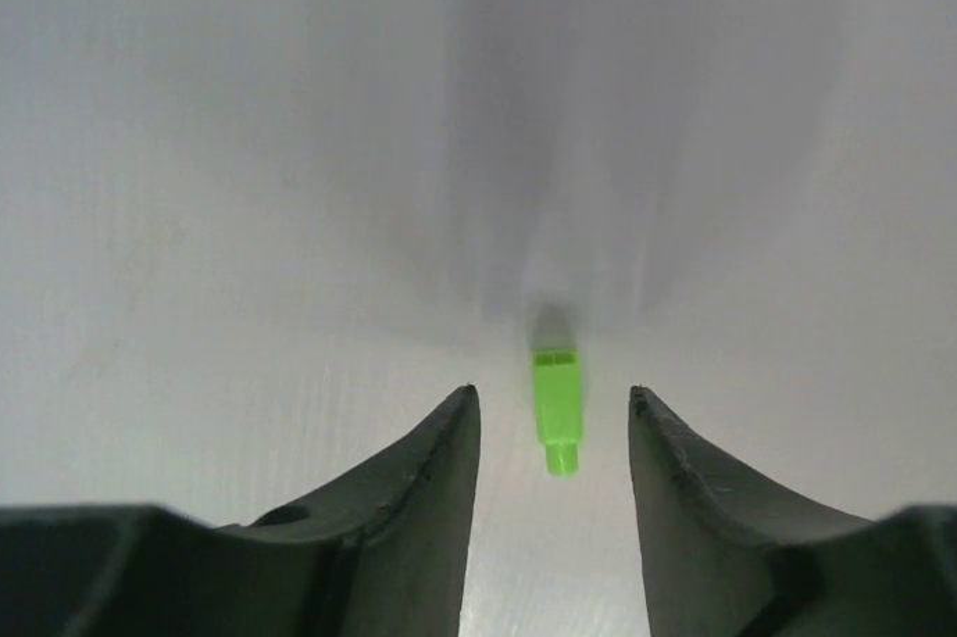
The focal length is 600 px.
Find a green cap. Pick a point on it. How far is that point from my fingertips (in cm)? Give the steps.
Where the fingertips would meet: pixel (553, 400), depth ≈ 14.9 cm
Green cap: pixel (554, 361), depth ≈ 16.3 cm
Ahead = object depth - fingertip depth = 16.3 - 14.9 = 1.4 cm
Right of the fingertips ≈ 0.0 cm
Down from the fingertips ≈ -0.9 cm
Distance = sqrt(ahead^2 + right^2 + down^2) = sqrt(1.4^2 + 0.0^2 + (-0.9)^2) = 1.7 cm
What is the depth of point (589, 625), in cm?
20.0
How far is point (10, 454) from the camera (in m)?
0.173
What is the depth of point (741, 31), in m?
0.144
